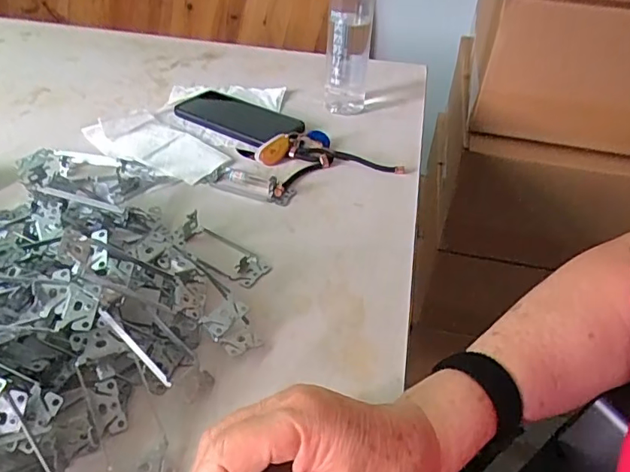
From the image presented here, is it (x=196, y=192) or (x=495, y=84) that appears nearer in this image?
(x=196, y=192)

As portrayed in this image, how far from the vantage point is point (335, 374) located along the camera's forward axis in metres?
0.373

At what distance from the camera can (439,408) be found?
0.293 metres

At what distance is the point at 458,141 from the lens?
1.134 meters

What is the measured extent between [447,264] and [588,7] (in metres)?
0.452

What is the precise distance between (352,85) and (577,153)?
0.362 m

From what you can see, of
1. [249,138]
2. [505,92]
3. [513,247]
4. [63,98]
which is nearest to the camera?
[249,138]

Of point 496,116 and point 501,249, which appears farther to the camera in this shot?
point 501,249

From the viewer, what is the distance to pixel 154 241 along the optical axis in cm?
41.3

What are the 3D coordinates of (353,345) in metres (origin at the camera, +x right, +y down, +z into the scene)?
(0.030, 0.084, 0.396)

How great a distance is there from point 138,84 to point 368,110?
0.325 meters

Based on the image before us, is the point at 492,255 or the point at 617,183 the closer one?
the point at 617,183

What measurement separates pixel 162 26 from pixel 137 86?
820 mm

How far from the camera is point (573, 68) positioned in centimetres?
72.0

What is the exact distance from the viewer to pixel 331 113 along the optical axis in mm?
693

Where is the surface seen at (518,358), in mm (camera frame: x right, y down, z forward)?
(125, 76, 317)

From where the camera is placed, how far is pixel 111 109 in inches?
26.20

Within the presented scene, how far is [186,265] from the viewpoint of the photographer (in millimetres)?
413

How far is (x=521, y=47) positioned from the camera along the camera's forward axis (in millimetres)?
692

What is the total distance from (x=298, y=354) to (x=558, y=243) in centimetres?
64.9

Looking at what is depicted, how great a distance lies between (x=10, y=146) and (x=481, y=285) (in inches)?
29.87

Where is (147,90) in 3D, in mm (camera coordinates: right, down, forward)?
(-232, -201, 713)

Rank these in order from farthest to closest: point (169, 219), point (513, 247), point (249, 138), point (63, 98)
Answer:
point (513, 247)
point (63, 98)
point (249, 138)
point (169, 219)
